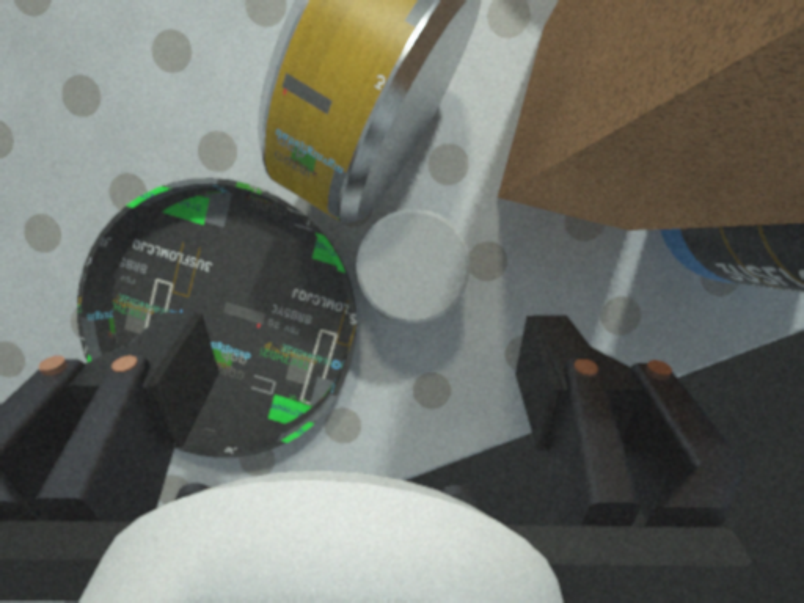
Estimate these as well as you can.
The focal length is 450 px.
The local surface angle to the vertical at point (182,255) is 90 deg.
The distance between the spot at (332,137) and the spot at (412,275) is 5.7 cm.
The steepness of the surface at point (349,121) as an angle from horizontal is 26 deg.
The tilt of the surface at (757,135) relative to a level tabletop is 90 deg.
